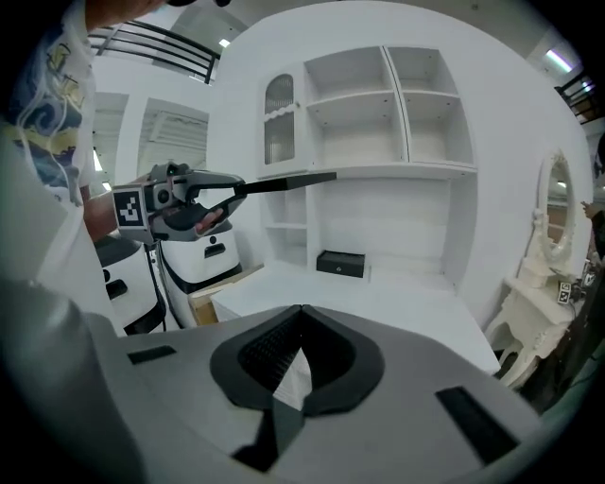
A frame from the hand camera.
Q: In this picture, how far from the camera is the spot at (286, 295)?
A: 54.8 cm.
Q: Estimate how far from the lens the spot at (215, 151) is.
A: 130.0 cm.
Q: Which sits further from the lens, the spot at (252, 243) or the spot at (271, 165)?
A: The spot at (252, 243).
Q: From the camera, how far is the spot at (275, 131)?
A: 62.8 cm.
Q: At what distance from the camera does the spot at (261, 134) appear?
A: 64.0 cm.
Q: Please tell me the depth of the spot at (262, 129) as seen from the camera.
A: 63.2 cm.
